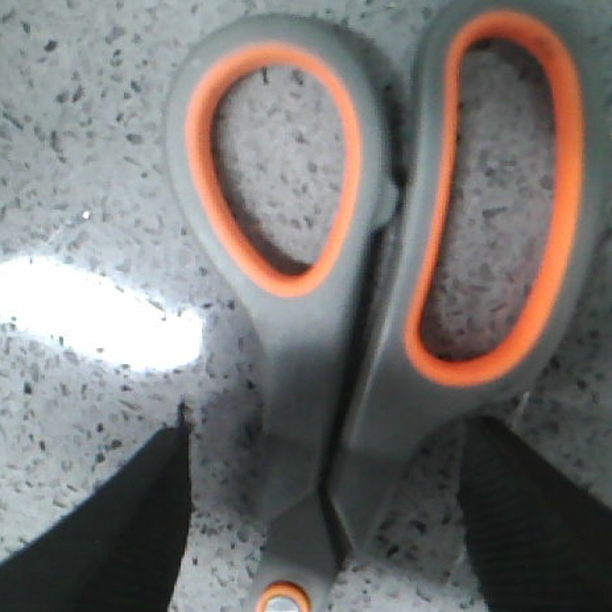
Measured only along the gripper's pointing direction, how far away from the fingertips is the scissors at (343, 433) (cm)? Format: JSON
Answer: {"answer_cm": 0.6}
